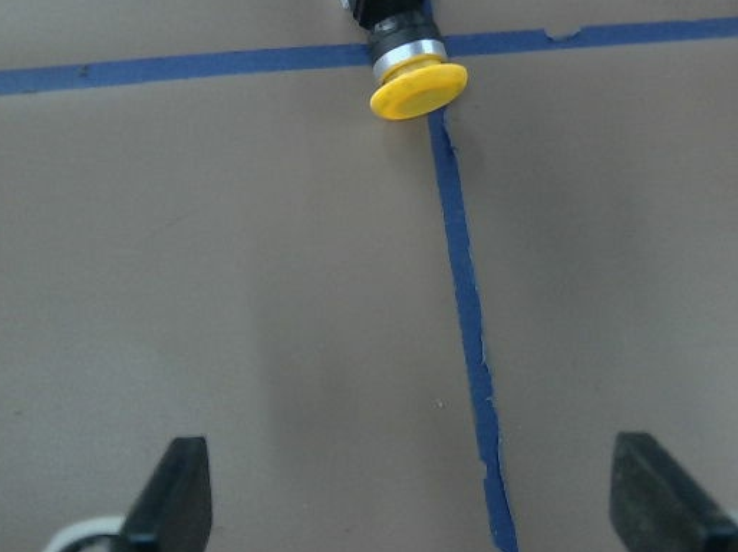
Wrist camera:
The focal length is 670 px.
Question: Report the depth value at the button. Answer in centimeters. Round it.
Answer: 25 cm

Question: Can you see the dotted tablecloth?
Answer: No

